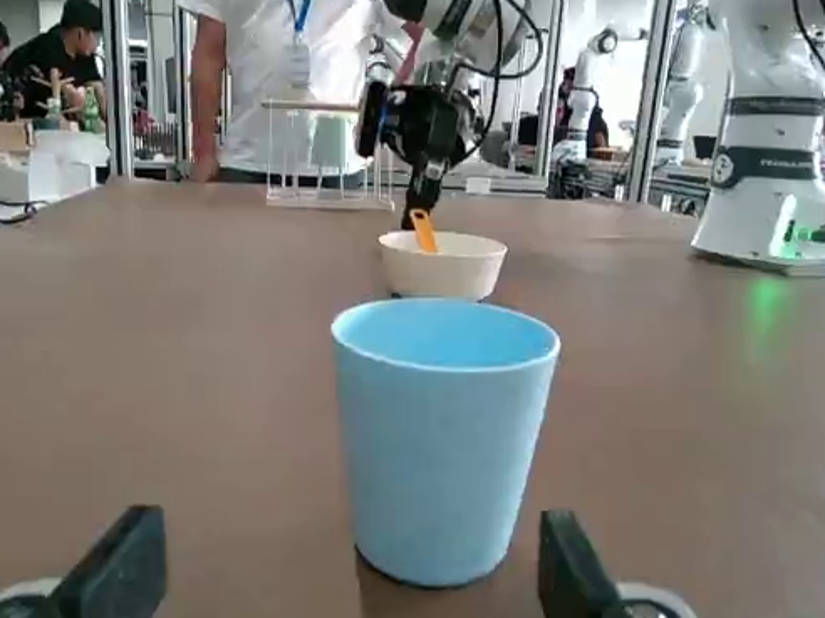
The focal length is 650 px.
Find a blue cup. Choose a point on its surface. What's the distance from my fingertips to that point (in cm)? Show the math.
Where the fingertips would meet: at (355, 516), depth: about 15.6 cm
Blue cup: at (445, 379), depth: about 18.4 cm
Ahead = object depth - fingertip depth = 18.4 - 15.6 = 2.8 cm
Right of the fingertips: about 2.4 cm
Down from the fingertips: about -3.0 cm
Total distance = sqrt(ahead^2 + right^2 + down^2) = sqrt(2.8^2 + 2.4^2 + (-3.0)^2) = 4.8 cm
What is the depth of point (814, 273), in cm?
78.6
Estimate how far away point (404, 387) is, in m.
0.188
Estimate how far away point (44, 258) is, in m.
0.657
